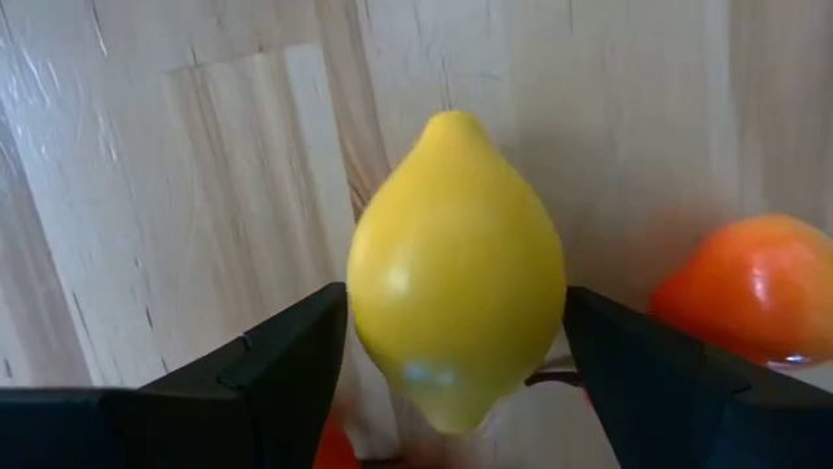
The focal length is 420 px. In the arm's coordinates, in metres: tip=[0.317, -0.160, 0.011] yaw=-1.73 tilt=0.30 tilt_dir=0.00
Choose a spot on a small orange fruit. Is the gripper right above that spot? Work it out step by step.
Small orange fruit: at (755, 287)
Going straight down, the gripper lands at: (458, 311)
Gap right in the image ≈ 0.059 m
Gap up in the image ≈ 0.010 m
Image right, in the arm's axes = (cos(yaw), sin(yaw)) = (cos(-1.73), sin(-1.73)) = (-0.159, -0.987)
Image up, in the arm's axes = (-sin(yaw), cos(yaw)) = (0.987, -0.159)
Move = gap right × image right + gap up × image up = 0.059 × (-0.159, -0.987) + 0.010 × (0.987, -0.159) = (0.000, -0.060) m
New position = tip + move = (0.317, -0.160) + (0.000, -0.060) = (0.317, -0.220) m
Distance to move = √(0.000² + (-0.060)²) = 0.060 m
Lined up (within 0.02 m)? 0.060 ≥ 0.02, so no
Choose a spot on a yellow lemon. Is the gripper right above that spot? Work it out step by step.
Yellow lemon: at (456, 272)
Going straight down, the gripper lands at: (458, 311)
Gap right in the image ≈ -0.002 m
Gap up in the image ≈ 0.014 m
Image right, in the arm's axes = (cos(yaw), sin(yaw)) = (cos(-1.73), sin(-1.73)) = (-0.159, -0.987)
Image up, in the arm's axes = (-sin(yaw), cos(yaw)) = (0.987, -0.159)
Move = gap right × image right + gap up × image up = -0.002 × (-0.159, -0.987) + 0.014 × (0.987, -0.159) = (0.014, 0.000) m
New position = tip + move = (0.317, -0.160) + (0.014, 0.000) = (0.331, -0.160) m
Distance to move = √(0.014² + 0.000²) = 0.014 m
Lined up (within 0.02 m)? 0.014 < 0.02, so yes
